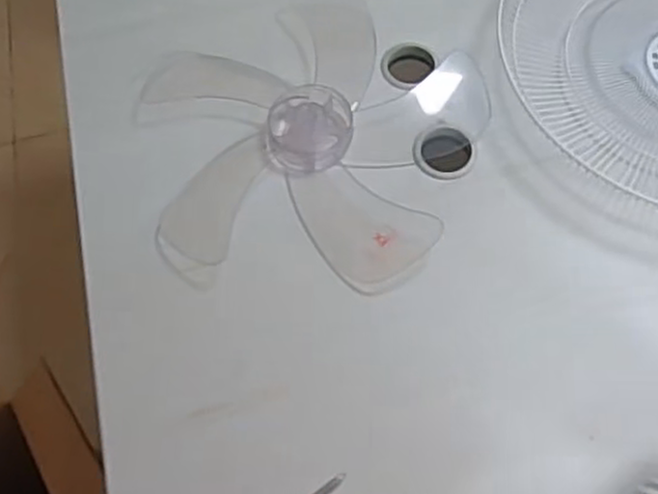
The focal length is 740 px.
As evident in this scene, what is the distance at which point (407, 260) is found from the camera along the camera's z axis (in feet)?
2.40

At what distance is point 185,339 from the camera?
28.27 inches

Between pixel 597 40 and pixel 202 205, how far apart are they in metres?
0.48

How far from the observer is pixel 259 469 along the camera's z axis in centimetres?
67.1

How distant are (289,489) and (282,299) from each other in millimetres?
175

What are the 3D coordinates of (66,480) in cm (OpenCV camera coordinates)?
(-33.6, 29.7, 97.7)

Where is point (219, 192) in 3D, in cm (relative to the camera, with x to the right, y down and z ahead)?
(-11.6, -5.9, 78.4)

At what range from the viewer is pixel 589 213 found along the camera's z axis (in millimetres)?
760

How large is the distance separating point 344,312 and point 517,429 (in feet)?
0.62

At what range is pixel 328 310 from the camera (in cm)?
72.4

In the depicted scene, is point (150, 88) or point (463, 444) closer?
point (463, 444)

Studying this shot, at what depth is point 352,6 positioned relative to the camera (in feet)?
2.76

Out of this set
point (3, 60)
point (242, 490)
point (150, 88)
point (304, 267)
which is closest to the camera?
point (242, 490)

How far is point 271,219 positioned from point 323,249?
0.06 meters

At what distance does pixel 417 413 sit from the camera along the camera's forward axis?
2.232 feet

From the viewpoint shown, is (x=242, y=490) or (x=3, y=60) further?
(x=3, y=60)

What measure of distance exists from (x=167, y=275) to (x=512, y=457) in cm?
36.9

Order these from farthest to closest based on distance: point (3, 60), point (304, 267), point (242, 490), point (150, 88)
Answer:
point (3, 60)
point (150, 88)
point (304, 267)
point (242, 490)

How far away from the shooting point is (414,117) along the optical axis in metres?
0.81

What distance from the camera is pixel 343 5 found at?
0.84 m

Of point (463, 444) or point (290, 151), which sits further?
point (290, 151)

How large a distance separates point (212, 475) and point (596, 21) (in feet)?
2.07

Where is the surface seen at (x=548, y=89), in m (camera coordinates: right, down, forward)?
(0.245, -0.176, 0.808)
